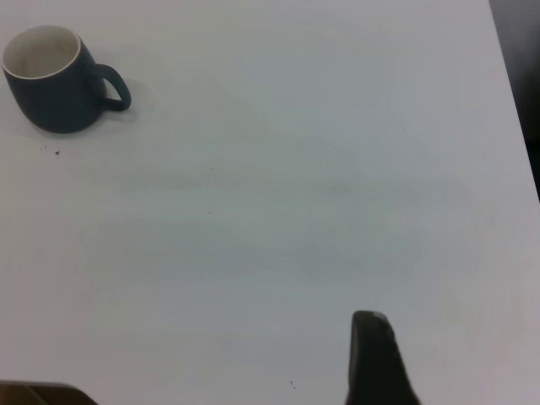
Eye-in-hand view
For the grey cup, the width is 3.8 inches.
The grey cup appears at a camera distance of 20.8 inches.
